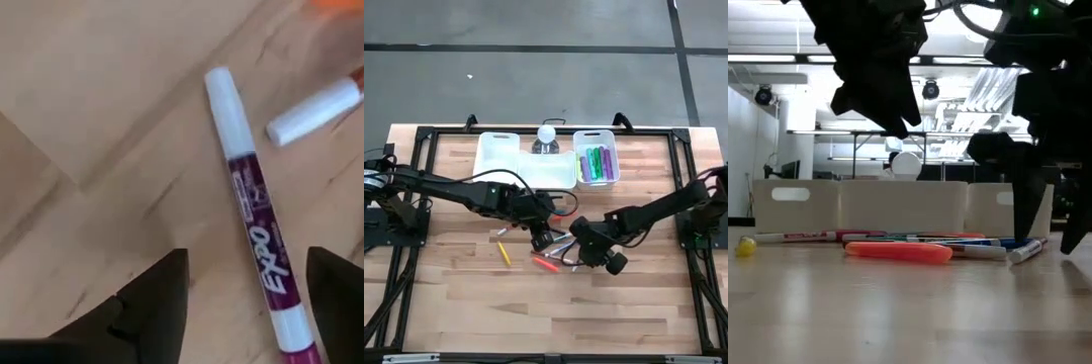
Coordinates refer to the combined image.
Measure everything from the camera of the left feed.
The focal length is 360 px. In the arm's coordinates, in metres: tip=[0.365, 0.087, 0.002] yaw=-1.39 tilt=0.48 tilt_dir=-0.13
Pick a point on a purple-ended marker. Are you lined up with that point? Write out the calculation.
Purple-ended marker: pixel (253, 227)
Where the gripper would land: (247, 260)
Error right in the image ≈ 0.001 m
Error up in the image ≈ 0.010 m
Image right, in the arm's axes = (cos(yaw), sin(yaw)) = (cos(-1.39), sin(-1.39)) = (0.180, -0.984)
Image up, in the arm's axes = (-sin(yaw), cos(yaw)) = (0.984, 0.180)
Move = error right × image right + error up × image up = 0.001 × (0.180, -0.984) + 0.010 × (0.984, 0.180) = (0.010, 0.001) m
Goal = tip + move = (0.365, 0.087) + (0.010, 0.001) = (0.375, 0.088) m
Length of the move = √(0.010² + 0.001²) = 0.010 m
Lined up (within 0.02 m)? 0.010 < 0.02, so yes
